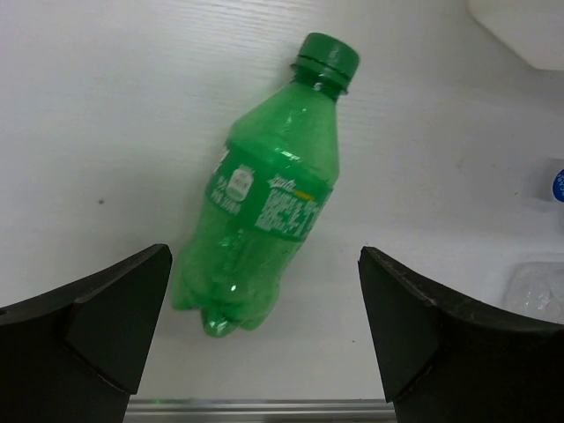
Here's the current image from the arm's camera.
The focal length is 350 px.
### How far ahead, along the approach direction, is the blue label seen at 559,181 from the gripper fingers? In cm, please. A rough figure will do. Tell me briefly.
9 cm along the approach axis.

### Which direction and how far sideways to align the fingertips with the blue label seen at 559,181? In cm, please. A rough figure will do. Tell me briefly.
Approximately 20 cm right.

